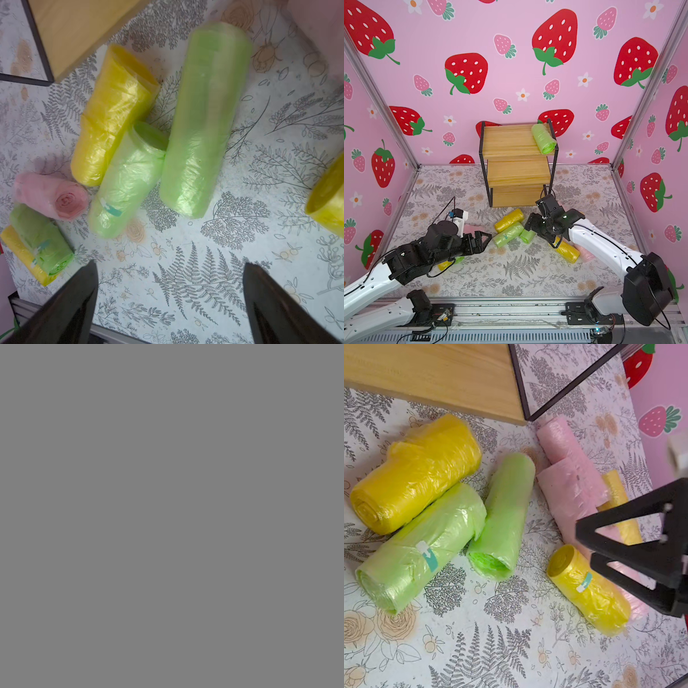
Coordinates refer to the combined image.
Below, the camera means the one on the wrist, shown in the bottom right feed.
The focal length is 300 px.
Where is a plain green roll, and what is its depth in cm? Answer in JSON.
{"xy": [502, 516], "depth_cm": 33.7}
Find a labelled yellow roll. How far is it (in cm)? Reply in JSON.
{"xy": [588, 588], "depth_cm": 39.1}
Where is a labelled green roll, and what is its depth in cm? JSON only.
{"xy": [424, 546], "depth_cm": 26.9}
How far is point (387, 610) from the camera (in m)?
0.281
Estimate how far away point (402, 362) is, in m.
0.337
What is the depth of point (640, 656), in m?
0.493
